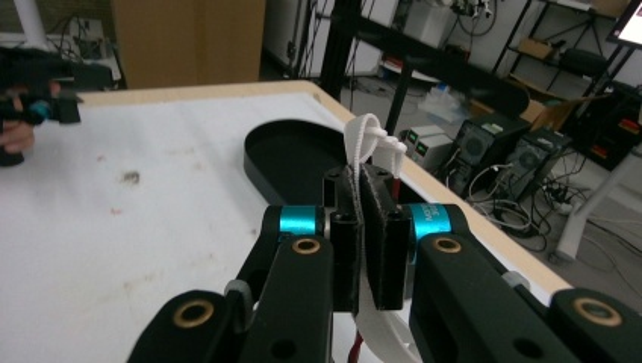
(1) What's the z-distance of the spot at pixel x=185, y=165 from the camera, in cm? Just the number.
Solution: 40.2
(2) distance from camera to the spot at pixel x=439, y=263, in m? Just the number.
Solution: 0.062
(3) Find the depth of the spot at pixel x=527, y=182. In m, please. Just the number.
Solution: 1.538
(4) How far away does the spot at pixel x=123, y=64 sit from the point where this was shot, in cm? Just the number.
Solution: 163.5
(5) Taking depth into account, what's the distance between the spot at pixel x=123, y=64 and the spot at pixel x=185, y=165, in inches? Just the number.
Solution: 62.4
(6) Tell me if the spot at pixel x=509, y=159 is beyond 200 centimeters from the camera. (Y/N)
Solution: N
